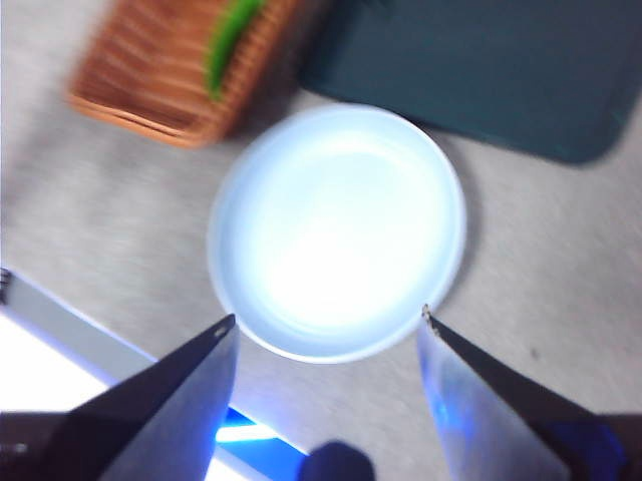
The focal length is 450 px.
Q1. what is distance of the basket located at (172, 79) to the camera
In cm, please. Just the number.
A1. 46.2

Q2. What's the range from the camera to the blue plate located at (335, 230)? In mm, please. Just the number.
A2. 363

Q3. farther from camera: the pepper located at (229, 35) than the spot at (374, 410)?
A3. yes

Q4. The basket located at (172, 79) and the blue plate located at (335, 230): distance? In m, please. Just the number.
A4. 0.248

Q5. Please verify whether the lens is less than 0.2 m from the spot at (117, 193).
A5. no

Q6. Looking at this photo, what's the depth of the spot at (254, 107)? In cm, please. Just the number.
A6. 42.6

